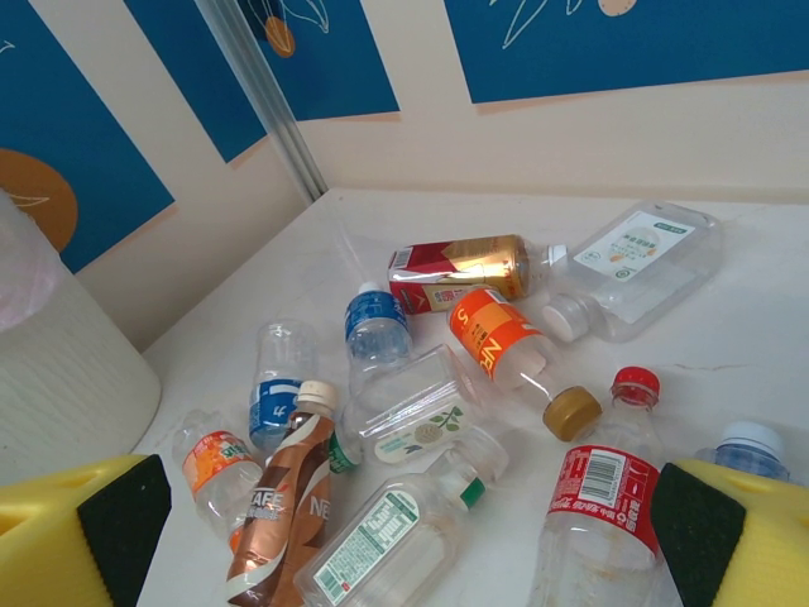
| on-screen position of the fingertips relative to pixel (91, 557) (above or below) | Above |
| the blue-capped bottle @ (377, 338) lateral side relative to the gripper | Left |
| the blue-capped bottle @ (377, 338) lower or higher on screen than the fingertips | Higher |
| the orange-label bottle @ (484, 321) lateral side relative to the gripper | Right |
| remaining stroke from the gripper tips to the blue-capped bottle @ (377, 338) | 33.6 cm |
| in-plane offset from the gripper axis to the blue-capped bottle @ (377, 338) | 2.8 cm left; 16.8 cm down |
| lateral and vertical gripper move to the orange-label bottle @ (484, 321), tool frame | 6.6 cm right; 13.1 cm down |
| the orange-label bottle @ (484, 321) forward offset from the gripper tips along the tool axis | 30.2 cm |
